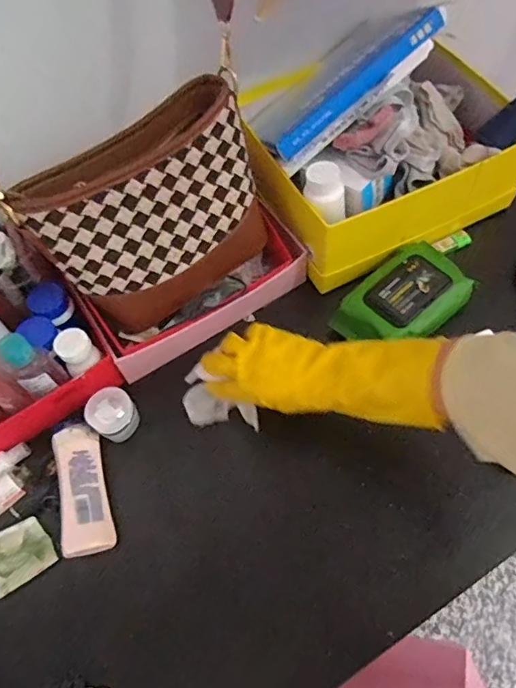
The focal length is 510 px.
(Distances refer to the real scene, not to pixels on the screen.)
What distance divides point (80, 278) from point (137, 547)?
274mm

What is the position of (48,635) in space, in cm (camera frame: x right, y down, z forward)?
(-19.6, 27.2, 47.1)

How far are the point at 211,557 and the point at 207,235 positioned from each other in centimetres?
33.1

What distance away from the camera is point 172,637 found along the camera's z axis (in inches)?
18.71

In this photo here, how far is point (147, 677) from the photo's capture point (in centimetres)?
45.9

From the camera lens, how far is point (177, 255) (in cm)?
52.5

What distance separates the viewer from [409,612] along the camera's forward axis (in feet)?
1.529

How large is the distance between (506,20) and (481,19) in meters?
0.059

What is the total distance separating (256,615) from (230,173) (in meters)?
0.441

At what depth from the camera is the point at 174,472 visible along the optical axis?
1.778ft

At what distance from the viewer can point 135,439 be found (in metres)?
0.557

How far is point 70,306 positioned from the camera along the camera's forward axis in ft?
1.884

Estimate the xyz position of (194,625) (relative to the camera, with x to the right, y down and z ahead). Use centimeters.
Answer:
(-6.1, 27.2, 48.2)

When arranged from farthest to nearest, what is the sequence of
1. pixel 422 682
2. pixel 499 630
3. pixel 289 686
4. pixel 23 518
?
pixel 499 630 → pixel 422 682 → pixel 23 518 → pixel 289 686

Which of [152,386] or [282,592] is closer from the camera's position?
[282,592]

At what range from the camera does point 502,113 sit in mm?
631

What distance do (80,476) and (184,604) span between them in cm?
16.4

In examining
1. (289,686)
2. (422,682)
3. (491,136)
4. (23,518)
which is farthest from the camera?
(491,136)

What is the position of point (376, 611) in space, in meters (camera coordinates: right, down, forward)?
(0.114, 0.257, 0.475)

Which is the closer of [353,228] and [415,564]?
[415,564]

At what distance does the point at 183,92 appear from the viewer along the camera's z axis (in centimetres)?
48.9

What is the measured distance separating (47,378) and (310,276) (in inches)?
12.78

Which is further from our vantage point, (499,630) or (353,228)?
(499,630)
